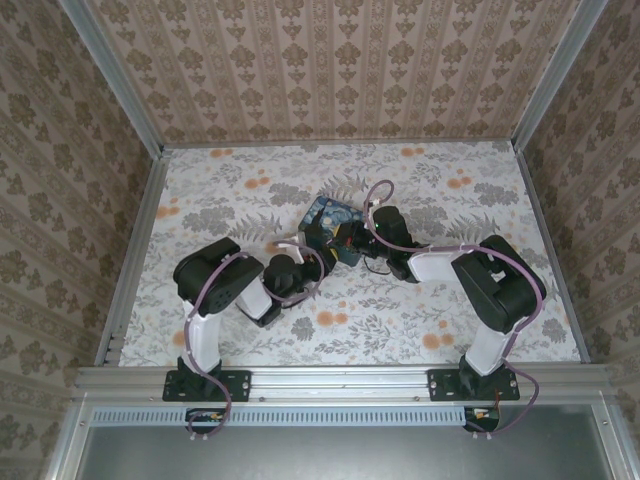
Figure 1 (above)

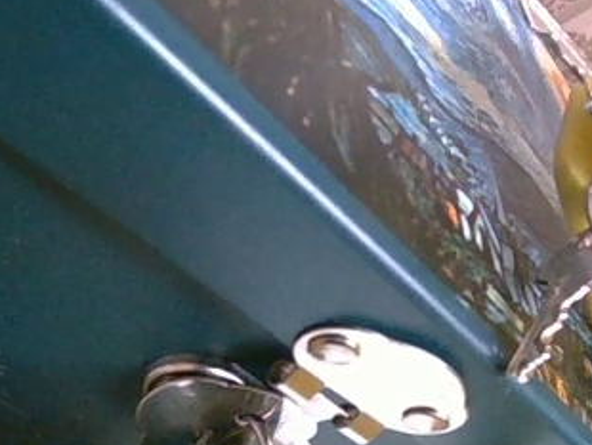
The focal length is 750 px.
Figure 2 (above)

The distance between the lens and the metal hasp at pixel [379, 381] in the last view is 7.2 centimeters.
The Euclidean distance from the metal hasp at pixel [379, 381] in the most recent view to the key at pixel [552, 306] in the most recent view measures 2.1 centimeters.
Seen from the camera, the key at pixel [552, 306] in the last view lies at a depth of 7.9 centimeters.
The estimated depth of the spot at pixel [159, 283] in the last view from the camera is 7.0 centimeters.
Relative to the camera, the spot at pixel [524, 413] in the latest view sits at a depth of 7.6 centimeters.
